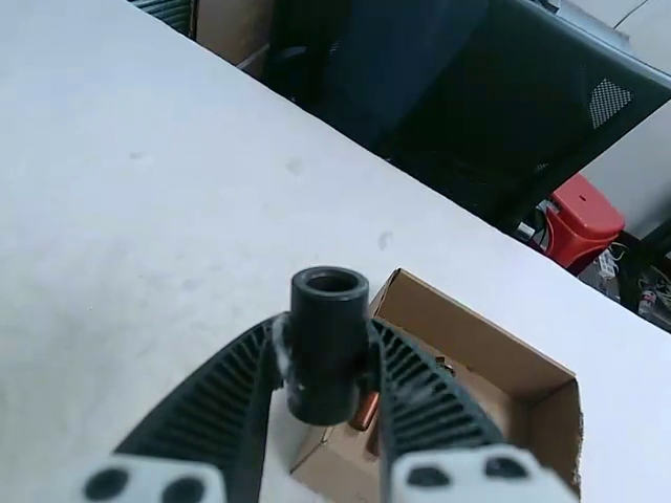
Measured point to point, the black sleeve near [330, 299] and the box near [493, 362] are 29 centimeters apart.
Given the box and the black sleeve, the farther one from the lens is the box.
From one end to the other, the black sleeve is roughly 4 centimeters.
